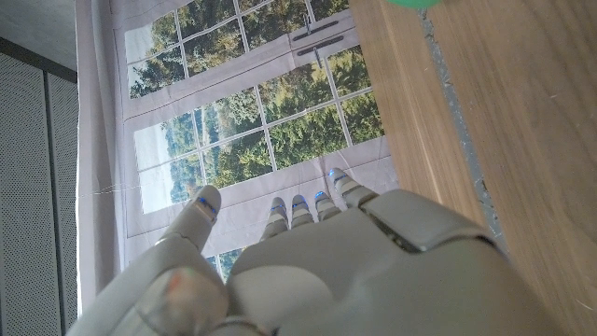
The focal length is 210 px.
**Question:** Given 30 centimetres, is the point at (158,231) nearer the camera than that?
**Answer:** No.

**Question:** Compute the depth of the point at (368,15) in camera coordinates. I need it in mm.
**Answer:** 430 millimetres.

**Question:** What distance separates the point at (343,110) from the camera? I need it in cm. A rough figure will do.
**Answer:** 53 centimetres.

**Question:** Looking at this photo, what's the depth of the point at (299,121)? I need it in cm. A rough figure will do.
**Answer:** 54 centimetres.

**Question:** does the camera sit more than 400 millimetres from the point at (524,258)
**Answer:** No.

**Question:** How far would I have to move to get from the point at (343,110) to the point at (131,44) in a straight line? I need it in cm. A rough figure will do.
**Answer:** 71 centimetres.

